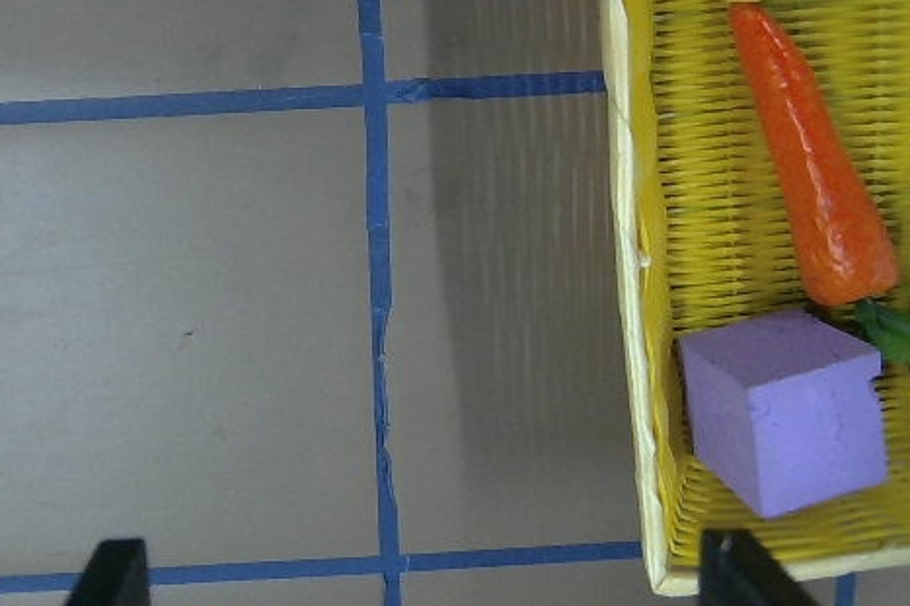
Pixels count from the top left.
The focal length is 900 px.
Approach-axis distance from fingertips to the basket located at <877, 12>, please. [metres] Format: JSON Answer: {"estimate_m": 0.252}
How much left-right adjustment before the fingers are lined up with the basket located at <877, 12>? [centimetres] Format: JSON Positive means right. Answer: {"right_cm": 22.2}
